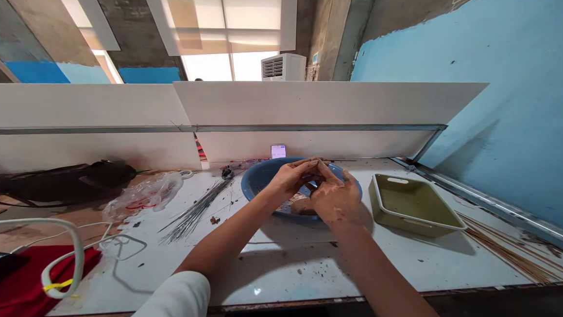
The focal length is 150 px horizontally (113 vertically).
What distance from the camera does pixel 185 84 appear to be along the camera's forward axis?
2.011 feet

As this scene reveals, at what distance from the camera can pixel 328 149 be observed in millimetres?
939

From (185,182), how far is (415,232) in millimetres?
901

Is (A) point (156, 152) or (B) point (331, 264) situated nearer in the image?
(B) point (331, 264)

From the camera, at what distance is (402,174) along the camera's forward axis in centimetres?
85.1

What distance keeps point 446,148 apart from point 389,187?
758 millimetres

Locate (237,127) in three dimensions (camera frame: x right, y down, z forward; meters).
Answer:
(-0.206, -0.189, 0.677)

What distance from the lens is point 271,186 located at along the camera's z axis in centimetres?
32.4

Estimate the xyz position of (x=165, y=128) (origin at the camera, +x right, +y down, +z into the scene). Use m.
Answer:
(-0.541, -0.183, 0.661)

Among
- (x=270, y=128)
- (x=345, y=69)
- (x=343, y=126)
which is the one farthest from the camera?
(x=345, y=69)

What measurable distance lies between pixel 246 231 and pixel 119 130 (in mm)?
867

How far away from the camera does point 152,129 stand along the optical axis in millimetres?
662

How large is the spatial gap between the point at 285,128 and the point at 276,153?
20.5 cm

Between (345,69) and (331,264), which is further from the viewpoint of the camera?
(345,69)

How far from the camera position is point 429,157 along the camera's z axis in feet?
3.871

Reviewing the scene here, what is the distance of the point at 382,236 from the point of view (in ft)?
1.524

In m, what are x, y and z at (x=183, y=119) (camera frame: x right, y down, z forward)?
(-0.443, -0.231, 0.649)

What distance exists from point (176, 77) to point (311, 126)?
175.21 inches

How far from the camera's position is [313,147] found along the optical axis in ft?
3.022

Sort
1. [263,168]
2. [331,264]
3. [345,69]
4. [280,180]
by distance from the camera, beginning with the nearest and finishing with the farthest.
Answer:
[280,180] < [331,264] < [263,168] < [345,69]

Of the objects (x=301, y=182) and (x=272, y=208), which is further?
(x=301, y=182)

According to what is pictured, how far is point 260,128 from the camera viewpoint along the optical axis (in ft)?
2.248

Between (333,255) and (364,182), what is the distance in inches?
18.50
